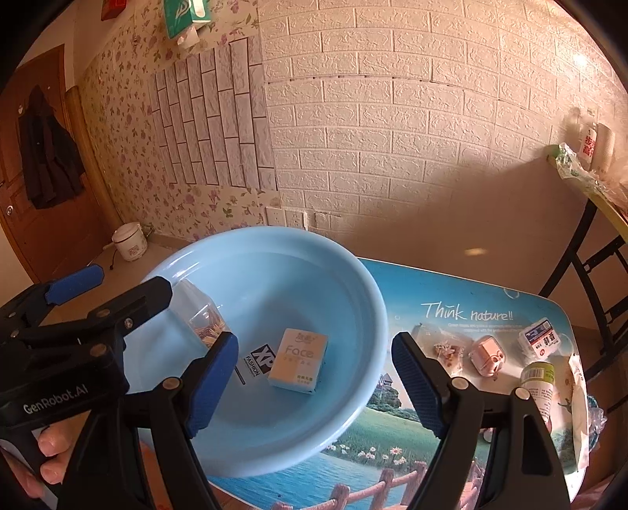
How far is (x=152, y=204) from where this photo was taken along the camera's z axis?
1218 millimetres

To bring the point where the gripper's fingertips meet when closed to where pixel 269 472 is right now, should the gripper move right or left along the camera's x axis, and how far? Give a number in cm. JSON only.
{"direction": "left", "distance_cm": 2.6}

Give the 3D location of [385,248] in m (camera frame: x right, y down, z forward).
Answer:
(0.261, -0.076, 0.856)

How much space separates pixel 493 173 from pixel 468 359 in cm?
59.0

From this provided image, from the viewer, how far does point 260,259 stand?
0.939ft

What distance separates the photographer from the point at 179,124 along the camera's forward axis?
0.78m

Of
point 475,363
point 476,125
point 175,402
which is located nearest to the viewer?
point 175,402

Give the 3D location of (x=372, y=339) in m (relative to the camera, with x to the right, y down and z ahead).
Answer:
(0.041, 0.049, 0.161)

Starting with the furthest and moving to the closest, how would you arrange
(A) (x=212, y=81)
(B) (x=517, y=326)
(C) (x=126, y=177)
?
1. (C) (x=126, y=177)
2. (A) (x=212, y=81)
3. (B) (x=517, y=326)

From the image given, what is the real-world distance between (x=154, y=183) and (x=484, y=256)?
5.344ft

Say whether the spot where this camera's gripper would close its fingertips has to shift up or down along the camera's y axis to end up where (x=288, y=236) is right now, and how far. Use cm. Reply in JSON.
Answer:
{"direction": "up", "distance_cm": 7.4}

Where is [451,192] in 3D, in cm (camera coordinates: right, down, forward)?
(41.8, -23.4, 61.9)

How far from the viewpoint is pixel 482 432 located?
159 millimetres

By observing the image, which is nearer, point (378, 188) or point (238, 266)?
point (238, 266)

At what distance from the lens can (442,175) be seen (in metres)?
0.60

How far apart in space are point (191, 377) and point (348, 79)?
0.73 metres

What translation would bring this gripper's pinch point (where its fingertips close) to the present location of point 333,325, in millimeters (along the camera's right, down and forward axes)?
(18, 22, 116)

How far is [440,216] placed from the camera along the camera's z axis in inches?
27.00

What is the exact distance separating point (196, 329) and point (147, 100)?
1208 mm

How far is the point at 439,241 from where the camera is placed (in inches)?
29.33

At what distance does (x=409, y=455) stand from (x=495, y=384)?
132 millimetres

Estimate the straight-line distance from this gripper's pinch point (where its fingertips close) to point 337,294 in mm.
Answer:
112

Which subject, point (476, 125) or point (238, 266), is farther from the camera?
point (476, 125)

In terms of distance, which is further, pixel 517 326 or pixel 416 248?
pixel 416 248

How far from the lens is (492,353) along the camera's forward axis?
20.3 cm

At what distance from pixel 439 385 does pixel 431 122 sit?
2.238ft

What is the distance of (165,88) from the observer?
2.156ft
